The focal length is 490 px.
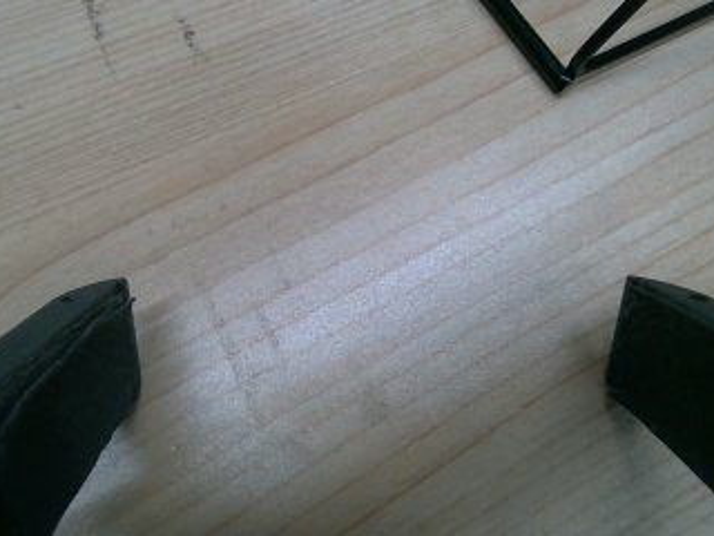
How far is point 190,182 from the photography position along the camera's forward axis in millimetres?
111

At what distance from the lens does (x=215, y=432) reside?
95 mm

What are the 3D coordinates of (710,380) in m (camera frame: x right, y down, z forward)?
(0.049, 0.016, 0.070)

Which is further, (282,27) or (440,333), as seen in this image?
(282,27)

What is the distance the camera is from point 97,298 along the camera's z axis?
2.89 inches

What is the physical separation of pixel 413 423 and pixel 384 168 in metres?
0.057

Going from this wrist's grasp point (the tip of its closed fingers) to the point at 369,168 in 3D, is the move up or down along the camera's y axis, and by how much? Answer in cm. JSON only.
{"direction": "up", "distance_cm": 3.1}

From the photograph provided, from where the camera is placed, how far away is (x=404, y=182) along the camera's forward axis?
11.4cm

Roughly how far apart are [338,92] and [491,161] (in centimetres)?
4.1

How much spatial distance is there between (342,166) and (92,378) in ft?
0.231

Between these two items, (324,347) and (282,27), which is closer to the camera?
(324,347)

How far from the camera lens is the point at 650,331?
0.265ft

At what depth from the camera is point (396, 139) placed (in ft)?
0.384

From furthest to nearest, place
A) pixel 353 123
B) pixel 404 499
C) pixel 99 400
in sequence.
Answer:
pixel 353 123 → pixel 404 499 → pixel 99 400

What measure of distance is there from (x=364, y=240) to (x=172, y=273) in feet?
0.142

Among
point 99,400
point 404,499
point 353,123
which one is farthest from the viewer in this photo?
point 353,123

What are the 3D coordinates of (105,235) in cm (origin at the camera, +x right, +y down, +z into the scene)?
(-5.7, -0.7, 10.6)

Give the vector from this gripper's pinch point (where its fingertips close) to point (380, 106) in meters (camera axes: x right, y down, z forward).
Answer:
(0.004, -0.047, 0.006)

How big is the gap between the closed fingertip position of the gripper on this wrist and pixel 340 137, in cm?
3.9

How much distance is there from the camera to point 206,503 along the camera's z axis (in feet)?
0.300

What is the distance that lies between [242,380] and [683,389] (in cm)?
7.6

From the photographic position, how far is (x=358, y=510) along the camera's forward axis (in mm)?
93

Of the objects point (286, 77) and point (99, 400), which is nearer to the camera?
point (99, 400)

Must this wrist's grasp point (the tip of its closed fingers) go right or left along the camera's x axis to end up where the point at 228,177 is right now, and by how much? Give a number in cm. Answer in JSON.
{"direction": "left", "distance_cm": 3.1}

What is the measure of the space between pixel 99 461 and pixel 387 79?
108mm

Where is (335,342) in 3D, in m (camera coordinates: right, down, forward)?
(-0.005, 0.016, 0.102)

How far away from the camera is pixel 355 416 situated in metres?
0.098
